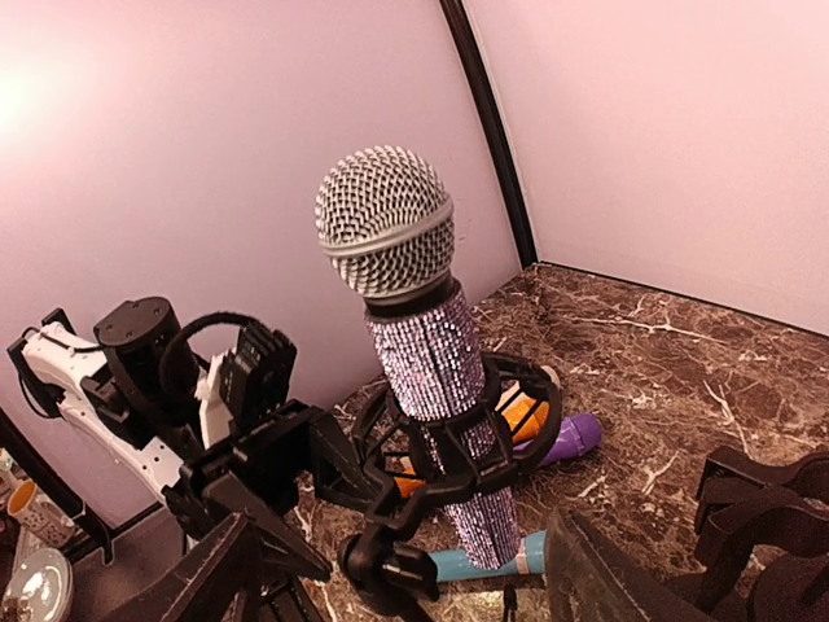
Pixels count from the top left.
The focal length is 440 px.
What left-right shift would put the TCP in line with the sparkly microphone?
Left 0.7 centimeters.
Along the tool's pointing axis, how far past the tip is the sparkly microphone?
7.8 centimeters.
